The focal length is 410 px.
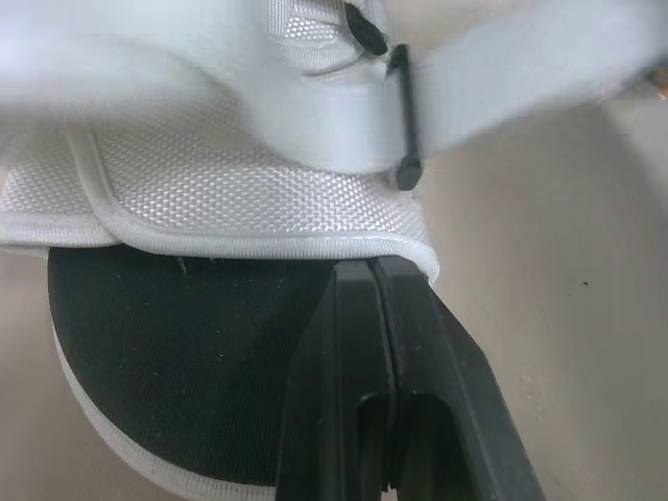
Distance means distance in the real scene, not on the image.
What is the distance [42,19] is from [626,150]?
0.204m

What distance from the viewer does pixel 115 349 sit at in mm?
88

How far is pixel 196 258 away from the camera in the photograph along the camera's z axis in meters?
0.096

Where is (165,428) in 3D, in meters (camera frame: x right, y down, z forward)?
(-0.035, 0.037, 0.082)

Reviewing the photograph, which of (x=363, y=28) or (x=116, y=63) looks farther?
(x=363, y=28)

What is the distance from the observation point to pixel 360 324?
0.065m

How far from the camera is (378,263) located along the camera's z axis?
0.085m

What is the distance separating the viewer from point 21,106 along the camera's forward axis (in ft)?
0.297

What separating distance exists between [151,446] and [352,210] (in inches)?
2.46

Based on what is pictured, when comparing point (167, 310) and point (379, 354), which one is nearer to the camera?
point (379, 354)

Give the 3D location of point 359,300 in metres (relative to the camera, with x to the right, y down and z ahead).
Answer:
(0.004, 0.009, 0.071)

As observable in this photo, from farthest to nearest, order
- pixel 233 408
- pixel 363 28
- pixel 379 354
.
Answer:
pixel 363 28
pixel 233 408
pixel 379 354

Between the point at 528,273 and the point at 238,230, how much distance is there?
0.294 feet

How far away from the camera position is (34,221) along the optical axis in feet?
0.301

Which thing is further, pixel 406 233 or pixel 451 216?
pixel 451 216

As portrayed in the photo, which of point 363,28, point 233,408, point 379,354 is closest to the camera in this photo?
point 379,354

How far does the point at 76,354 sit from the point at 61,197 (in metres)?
0.035

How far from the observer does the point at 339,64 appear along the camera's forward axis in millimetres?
121

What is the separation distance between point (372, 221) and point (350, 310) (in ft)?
0.088

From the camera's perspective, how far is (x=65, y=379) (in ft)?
0.328

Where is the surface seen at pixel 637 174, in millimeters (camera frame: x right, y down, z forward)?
(118, -28, 161)

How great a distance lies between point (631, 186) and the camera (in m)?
0.156

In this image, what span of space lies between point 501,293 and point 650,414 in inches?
1.73
